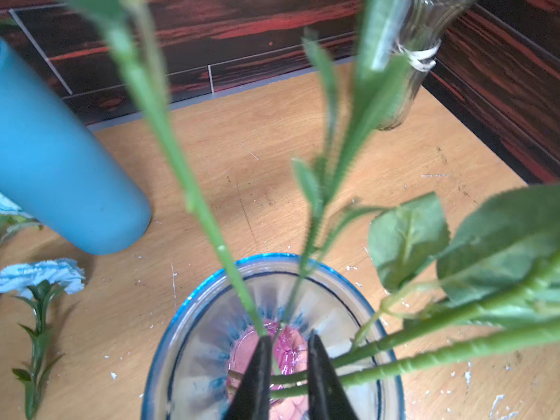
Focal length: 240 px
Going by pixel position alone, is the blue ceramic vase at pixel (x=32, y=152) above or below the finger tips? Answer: above
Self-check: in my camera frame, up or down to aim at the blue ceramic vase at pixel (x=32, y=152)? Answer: up
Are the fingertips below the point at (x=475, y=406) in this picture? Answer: no
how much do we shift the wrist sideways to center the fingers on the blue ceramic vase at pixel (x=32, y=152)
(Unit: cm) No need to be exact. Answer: left: 20
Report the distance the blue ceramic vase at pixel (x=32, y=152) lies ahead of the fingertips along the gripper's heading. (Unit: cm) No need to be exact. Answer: 12
